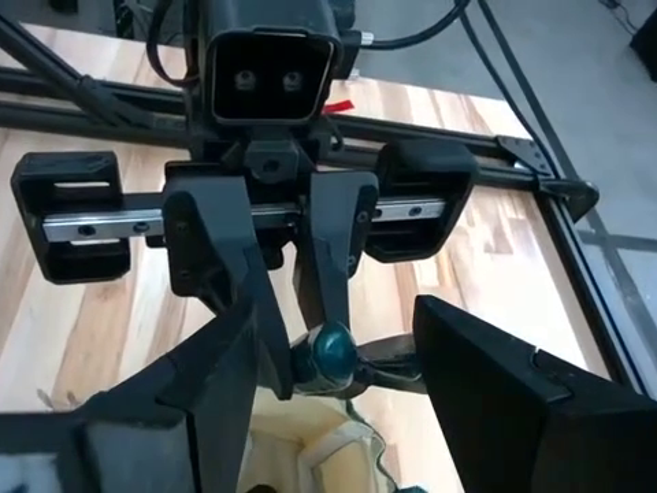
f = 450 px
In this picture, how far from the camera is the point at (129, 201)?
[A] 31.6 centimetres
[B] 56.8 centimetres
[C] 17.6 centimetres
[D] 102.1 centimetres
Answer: C
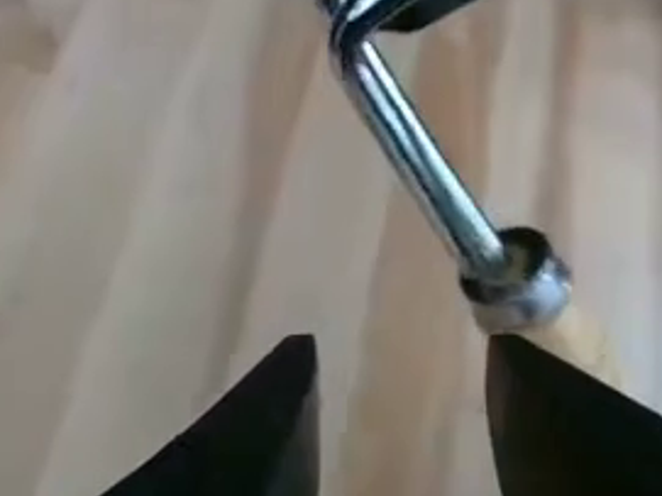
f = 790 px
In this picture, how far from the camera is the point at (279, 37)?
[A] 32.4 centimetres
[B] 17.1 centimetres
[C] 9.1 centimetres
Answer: A
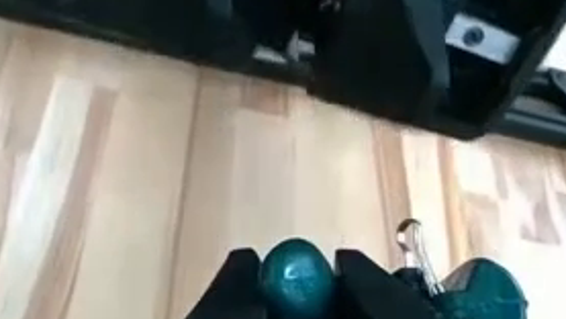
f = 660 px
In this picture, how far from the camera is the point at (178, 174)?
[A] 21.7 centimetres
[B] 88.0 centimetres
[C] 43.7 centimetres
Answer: C
